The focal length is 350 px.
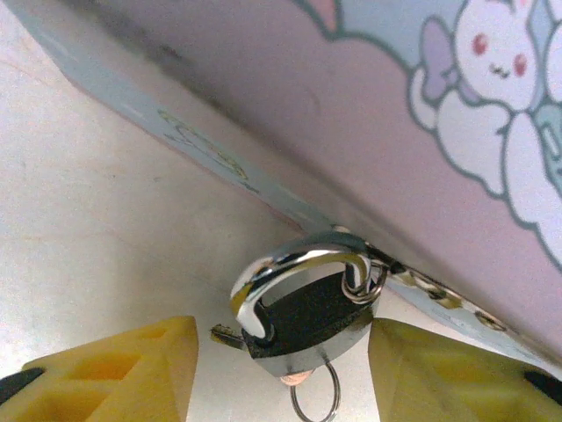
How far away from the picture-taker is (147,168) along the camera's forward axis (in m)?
0.097

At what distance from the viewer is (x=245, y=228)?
10.8 cm

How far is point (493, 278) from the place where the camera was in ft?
0.167

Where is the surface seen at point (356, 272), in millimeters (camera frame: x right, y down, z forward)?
(16, 13, 73)

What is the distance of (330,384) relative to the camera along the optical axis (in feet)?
0.405

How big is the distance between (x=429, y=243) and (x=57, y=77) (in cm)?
9.5

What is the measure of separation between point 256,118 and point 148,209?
0.224ft

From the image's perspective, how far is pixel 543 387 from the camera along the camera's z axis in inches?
2.39

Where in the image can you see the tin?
[421, 132]

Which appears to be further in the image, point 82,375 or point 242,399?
point 242,399

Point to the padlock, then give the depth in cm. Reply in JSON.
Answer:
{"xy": [307, 319], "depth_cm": 8.1}

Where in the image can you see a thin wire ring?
(315, 396)

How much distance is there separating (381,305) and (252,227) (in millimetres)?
59

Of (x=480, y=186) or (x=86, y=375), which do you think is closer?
(x=480, y=186)

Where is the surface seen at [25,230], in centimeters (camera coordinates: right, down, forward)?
(-6.5, 0.5, 8.8)

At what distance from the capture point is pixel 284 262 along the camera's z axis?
6.6cm

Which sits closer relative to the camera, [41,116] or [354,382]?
[41,116]

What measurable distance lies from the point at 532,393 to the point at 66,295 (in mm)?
106

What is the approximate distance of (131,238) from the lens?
3.80 inches

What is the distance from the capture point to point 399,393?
0.240 feet
